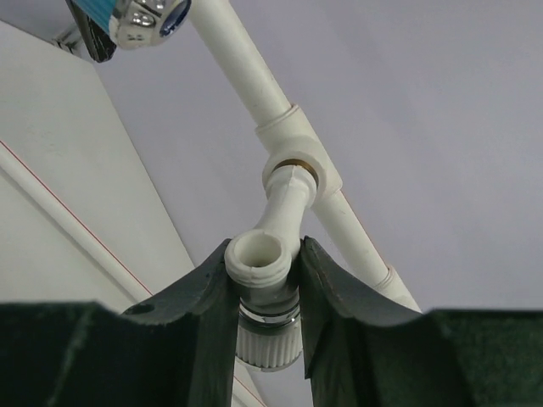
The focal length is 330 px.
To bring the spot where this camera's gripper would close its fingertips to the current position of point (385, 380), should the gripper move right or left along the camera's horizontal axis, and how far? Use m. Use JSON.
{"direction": "right", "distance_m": 0.016}

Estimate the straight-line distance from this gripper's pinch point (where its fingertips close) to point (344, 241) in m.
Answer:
0.108

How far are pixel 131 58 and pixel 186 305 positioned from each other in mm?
841

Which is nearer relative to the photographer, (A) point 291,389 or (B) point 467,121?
(B) point 467,121

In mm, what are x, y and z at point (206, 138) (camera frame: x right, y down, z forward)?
(-144, -152, 726)

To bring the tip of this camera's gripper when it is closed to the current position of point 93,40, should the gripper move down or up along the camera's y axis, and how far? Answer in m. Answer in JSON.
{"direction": "up", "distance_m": 0.150}

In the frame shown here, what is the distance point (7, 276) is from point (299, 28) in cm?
63.4

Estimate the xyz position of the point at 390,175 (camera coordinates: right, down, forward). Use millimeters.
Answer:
(225, -62, 628)

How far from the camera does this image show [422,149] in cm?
61.0

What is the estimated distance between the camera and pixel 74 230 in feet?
1.543

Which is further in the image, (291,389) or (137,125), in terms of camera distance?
(137,125)

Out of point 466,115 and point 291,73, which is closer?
point 466,115

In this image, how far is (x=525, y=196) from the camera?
0.570 meters

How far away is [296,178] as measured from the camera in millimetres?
174

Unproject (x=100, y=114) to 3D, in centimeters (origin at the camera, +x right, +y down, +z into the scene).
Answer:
(-37.3, -20.4, 71.3)

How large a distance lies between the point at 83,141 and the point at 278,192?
23.49 inches

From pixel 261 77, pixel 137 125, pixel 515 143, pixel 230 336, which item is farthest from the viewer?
pixel 137 125

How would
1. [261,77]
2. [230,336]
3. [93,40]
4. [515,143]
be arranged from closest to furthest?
[230,336], [261,77], [93,40], [515,143]

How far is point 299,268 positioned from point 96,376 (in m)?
0.094

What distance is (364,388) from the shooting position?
0.171 feet

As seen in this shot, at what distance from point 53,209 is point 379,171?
1.787 feet

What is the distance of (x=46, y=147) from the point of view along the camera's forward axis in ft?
1.743

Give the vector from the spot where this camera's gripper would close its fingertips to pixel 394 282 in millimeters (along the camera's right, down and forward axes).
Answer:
(97, 41, 111)

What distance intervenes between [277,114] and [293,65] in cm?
51.5

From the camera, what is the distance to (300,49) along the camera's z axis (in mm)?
660

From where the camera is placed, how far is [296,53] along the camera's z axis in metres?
0.663

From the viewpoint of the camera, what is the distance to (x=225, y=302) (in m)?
0.089
